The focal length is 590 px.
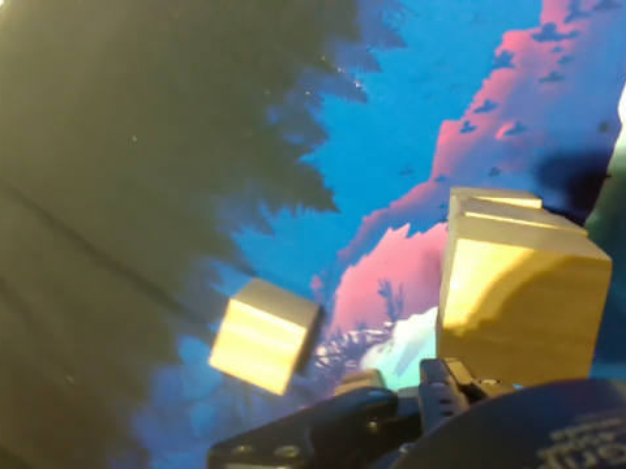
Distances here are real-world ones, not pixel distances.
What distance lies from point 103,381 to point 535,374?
1.373 feet

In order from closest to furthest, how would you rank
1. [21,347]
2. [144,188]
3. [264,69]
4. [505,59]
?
1. [505,59]
2. [264,69]
3. [144,188]
4. [21,347]

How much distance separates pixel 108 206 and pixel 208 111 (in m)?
0.119

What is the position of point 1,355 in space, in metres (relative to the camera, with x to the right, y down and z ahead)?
(-0.283, 0.110, 0.555)

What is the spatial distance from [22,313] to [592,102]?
0.507 meters

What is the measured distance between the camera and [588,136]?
429 mm

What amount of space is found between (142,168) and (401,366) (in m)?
0.270

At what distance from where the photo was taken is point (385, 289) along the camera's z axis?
0.479 meters

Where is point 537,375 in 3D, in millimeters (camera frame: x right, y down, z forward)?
(93, 58, 239)

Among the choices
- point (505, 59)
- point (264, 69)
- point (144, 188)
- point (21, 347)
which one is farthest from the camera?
point (21, 347)

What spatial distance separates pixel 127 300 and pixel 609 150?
0.410 m

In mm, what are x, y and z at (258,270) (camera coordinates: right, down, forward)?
(-45, 30, 495)

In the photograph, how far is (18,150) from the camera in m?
0.511

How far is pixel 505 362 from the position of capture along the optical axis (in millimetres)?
240

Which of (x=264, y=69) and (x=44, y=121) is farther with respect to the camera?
(x=44, y=121)

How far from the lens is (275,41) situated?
0.456 metres

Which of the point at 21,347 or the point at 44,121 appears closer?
the point at 44,121

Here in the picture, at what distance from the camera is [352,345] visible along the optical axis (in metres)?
0.493

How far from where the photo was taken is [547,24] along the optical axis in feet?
1.376

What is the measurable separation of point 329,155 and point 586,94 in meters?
0.196

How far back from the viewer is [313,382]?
50.6 centimetres

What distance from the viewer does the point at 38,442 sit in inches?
22.33

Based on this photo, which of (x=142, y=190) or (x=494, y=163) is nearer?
(x=494, y=163)
